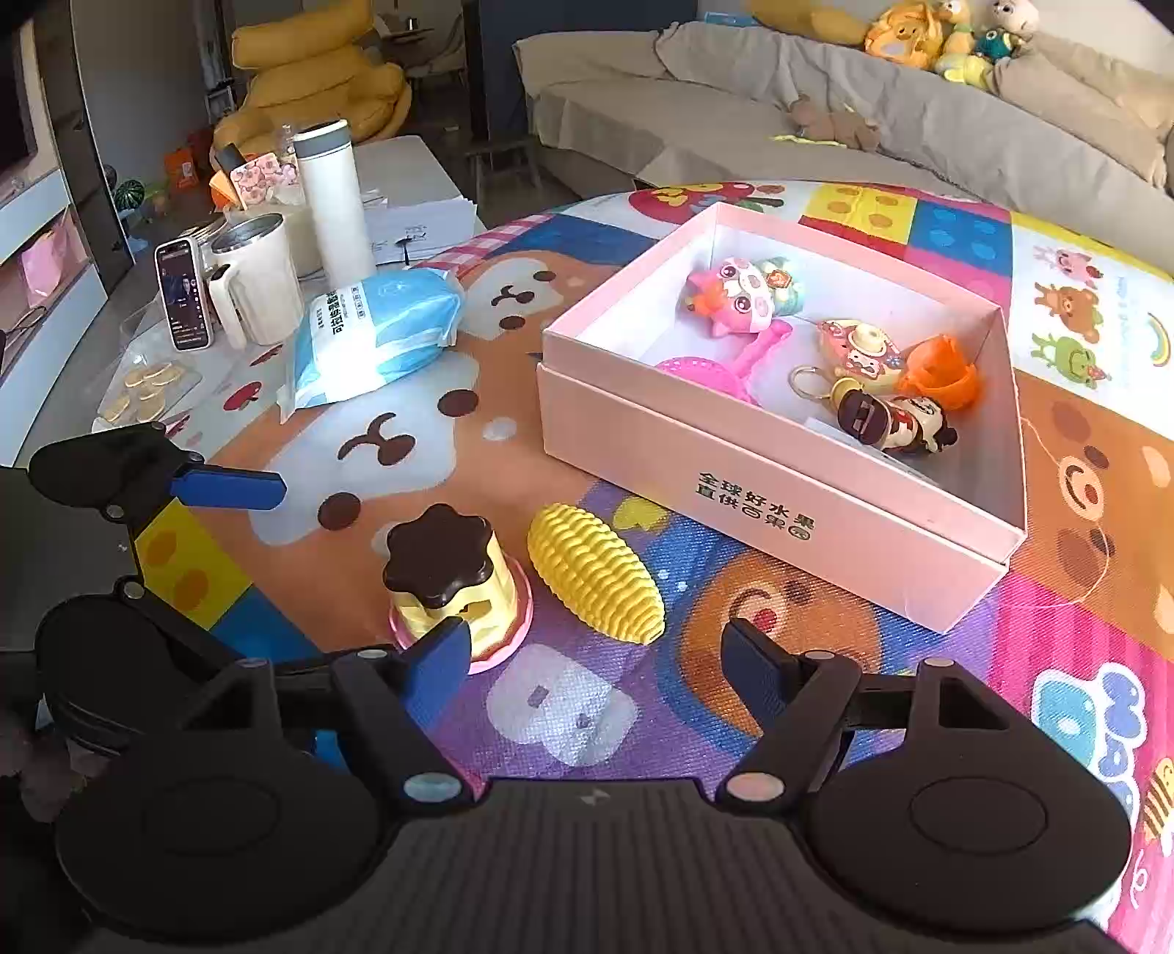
If the gripper picked up the pink box at (919, 538), would it bring it closer to the camera or farther from the camera to place it at the pink pig toy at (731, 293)?
Answer:
farther
camera fixed. does the pink box at (919, 538) move left or right to get centred horizontally?
Answer:
left
Robot gripper fingers open to 5.6 cm: is the golden toy corn cob too wide to fit between them?
Answer:
No
Which vertical direction in the frame gets the pink box at (919, 538) over to the pink pig toy?
Answer:
up
Would a robot that picked up the golden toy corn cob and carried it to the pink pig toy need to move it farther from the camera or closer to the camera?
Answer:
farther
Measured from the golden toy corn cob, is the pink pig toy up or down in the camera frame?
Answer:
up
